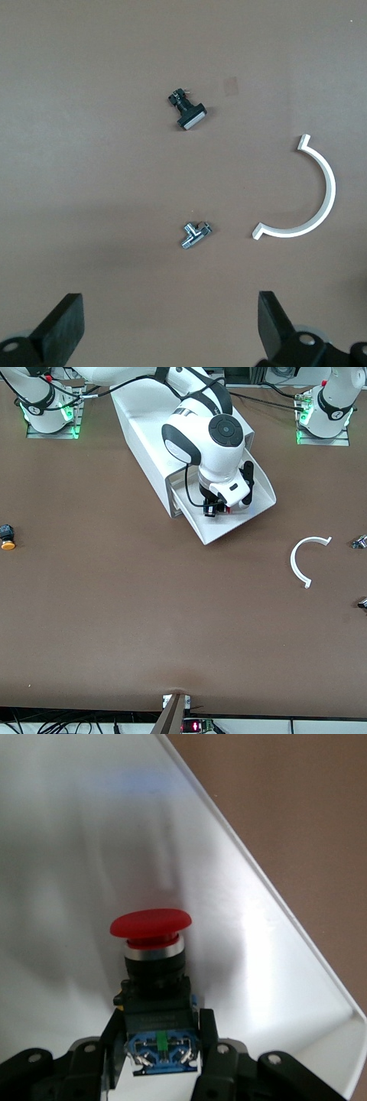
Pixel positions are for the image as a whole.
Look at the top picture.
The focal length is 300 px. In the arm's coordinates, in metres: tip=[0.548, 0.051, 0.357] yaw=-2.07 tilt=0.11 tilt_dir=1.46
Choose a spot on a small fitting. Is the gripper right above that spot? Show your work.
Small fitting: at (194, 235)
Going straight down, the gripper lands at: (205, 195)
Error right in the image ≈ -0.020 m
Error up in the image ≈ -0.066 m
Image right, in the arm's axes = (cos(yaw), sin(yaw)) = (cos(-2.07), sin(-2.07)) = (-0.479, -0.878)
Image up, in the arm's axes = (-sin(yaw), cos(yaw)) = (0.878, -0.479)
Move = error right × image right + error up × image up = -0.020 × (-0.479, -0.878) + (-0.066) × (0.878, -0.479) = (-0.048, 0.049) m
New position = tip + move = (0.548, 0.051) + (-0.048, 0.049) = (0.500, 0.100) m
Distance to move = √((-0.048)² + 0.049²) = 0.069 m
Lined up (within 0.02 m)? 0.069 ≥ 0.02, so no
